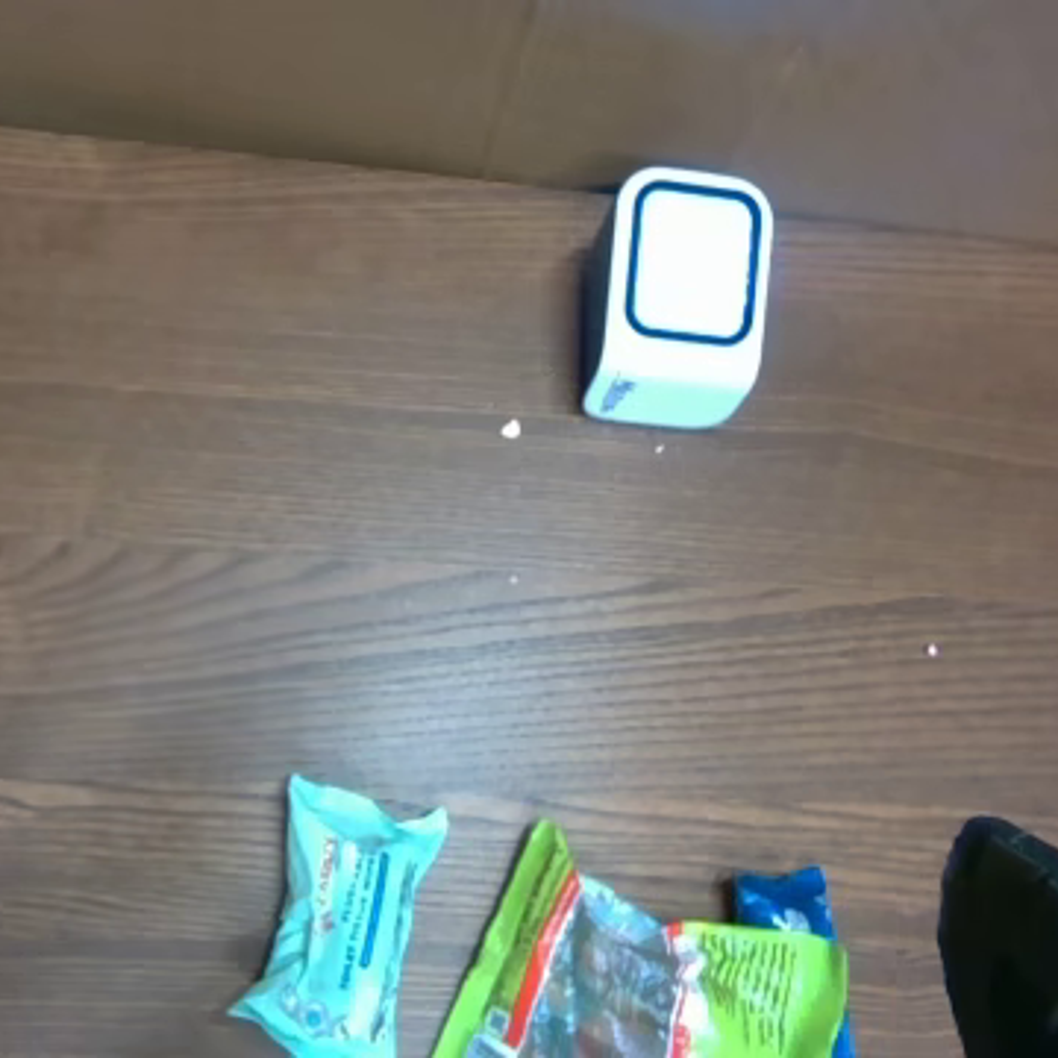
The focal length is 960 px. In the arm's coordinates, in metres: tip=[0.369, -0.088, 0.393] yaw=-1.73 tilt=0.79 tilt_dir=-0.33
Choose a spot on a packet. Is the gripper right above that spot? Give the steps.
Packet: pixel (324, 997)
Going straight down, the gripper lands at: (291, 850)
Gap right in the picture: about 0.018 m
Gap up in the picture: about -0.062 m
Picture right, in the arm's axes = (cos(yaw), sin(yaw)) = (cos(-1.73), sin(-1.73)) = (-0.159, -0.987)
Picture up, in the arm's axes = (-sin(yaw), cos(yaw)) = (0.987, -0.159)
Move = gap right * picture right + gap up * picture up = 0.018 * (-0.159, -0.987) + (-0.062) * (0.987, -0.159) = (-0.064, -0.008) m
Goal = tip + move = (0.369, -0.088) + (-0.064, -0.008) = (0.305, -0.096) m
Length of the move = sqrt((-0.064)^2 + (-0.008)^2) = 0.064 m
Lined up (within 0.02 m)? 0.064 >= 0.02, so no
